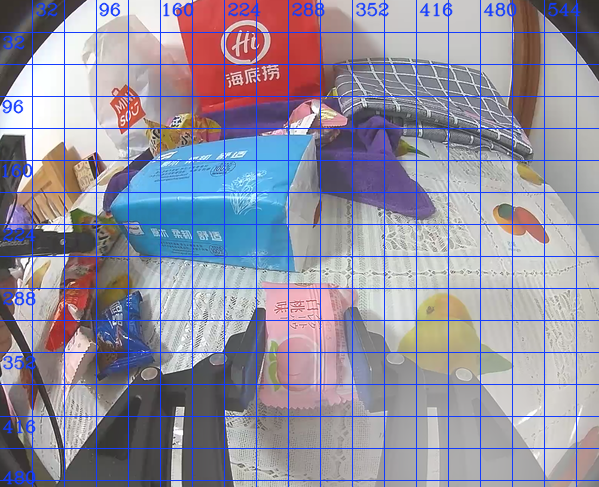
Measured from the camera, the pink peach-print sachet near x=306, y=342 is 0.097 m away.
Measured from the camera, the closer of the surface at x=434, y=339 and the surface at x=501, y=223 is the surface at x=434, y=339.
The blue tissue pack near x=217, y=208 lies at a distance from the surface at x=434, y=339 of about 0.140 m.
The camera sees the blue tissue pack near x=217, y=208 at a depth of 0.123 m.
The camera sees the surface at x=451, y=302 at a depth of 0.118 m.
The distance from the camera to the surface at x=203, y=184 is 0.127 m.
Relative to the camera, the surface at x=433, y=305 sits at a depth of 0.120 m.
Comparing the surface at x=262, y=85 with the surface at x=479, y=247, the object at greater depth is the surface at x=262, y=85.
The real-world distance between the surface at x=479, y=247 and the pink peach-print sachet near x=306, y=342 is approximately 0.150 m.
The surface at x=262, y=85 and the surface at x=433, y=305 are 0.392 m apart.
